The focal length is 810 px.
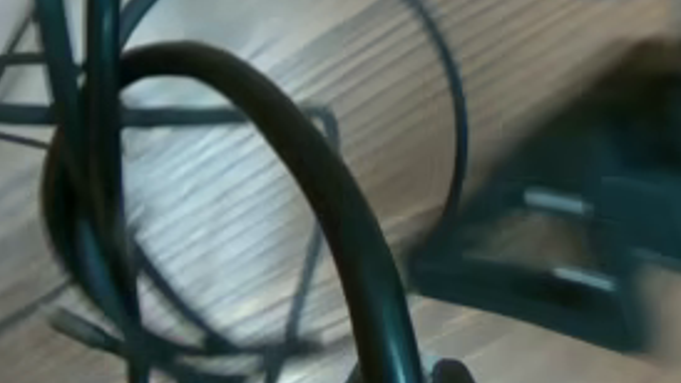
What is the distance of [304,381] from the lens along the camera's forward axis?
43.9 centimetres

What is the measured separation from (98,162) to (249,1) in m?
0.326

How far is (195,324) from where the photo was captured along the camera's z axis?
1.401 feet

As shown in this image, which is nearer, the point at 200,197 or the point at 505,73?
the point at 200,197

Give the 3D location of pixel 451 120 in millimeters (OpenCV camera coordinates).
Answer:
(66, -42, 471)

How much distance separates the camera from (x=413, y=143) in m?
0.464

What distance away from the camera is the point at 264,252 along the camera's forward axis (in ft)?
1.439

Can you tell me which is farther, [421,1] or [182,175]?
[421,1]

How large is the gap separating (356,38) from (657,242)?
0.295m

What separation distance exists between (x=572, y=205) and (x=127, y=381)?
11.06 inches

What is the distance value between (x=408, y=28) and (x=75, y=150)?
0.356 metres

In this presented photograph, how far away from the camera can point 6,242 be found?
407mm

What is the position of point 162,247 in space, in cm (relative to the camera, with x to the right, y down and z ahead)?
(-8.8, 2.7, 42.5)

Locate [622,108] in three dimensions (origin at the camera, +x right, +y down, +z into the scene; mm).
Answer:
(71, -21, 196)

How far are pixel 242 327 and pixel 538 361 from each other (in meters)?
0.173

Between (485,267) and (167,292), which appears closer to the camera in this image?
(485,267)

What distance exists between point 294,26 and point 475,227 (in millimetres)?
255

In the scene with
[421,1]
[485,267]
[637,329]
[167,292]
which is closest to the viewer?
[637,329]

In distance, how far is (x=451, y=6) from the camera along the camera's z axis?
1.565 feet

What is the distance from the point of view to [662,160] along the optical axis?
0.190m

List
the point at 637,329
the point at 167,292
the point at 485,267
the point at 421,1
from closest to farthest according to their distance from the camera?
the point at 637,329, the point at 485,267, the point at 167,292, the point at 421,1

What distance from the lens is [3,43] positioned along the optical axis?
41.2 centimetres

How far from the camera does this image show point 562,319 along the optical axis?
216mm
